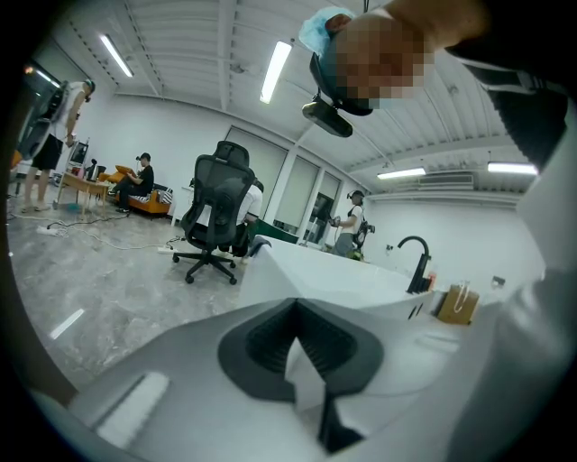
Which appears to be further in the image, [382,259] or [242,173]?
[382,259]

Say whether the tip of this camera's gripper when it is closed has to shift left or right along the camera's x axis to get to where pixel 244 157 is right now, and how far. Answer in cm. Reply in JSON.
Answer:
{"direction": "left", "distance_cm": 34.7}

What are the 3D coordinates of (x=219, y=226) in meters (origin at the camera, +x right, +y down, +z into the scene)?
(-0.551, -0.033, 0.982)

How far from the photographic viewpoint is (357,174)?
3.480 meters

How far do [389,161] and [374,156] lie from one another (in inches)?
19.20

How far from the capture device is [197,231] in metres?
0.906

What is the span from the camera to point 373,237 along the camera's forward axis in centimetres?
375.8

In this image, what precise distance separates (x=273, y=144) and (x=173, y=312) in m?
3.494

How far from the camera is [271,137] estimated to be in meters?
2.847

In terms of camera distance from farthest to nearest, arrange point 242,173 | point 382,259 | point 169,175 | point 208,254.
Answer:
point 382,259 → point 169,175 → point 208,254 → point 242,173

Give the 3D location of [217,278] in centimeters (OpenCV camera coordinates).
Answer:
(-65.8, 42.7, 110.4)

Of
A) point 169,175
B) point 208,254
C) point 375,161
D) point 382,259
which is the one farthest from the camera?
point 382,259

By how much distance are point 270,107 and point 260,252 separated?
296.9cm

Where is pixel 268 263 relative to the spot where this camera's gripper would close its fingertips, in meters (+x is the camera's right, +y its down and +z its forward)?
(-0.082, 0.055, 0.329)

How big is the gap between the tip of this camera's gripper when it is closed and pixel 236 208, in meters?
1.006

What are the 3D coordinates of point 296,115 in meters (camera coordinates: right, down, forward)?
(0.106, -2.277, 2.184)

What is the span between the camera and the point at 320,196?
11.933ft

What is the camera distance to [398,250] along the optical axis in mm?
2997

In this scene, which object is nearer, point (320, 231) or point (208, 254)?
point (208, 254)

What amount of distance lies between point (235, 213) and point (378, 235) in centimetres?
402.4

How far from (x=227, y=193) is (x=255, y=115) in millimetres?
2695

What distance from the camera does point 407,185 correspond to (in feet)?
9.400

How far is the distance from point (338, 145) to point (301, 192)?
1.434 m

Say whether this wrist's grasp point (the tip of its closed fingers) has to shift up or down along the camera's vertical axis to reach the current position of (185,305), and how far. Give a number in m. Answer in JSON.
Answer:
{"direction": "down", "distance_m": 0.398}

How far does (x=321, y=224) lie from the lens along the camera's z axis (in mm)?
3830

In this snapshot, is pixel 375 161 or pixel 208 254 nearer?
pixel 208 254

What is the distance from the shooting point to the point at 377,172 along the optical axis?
302.4cm
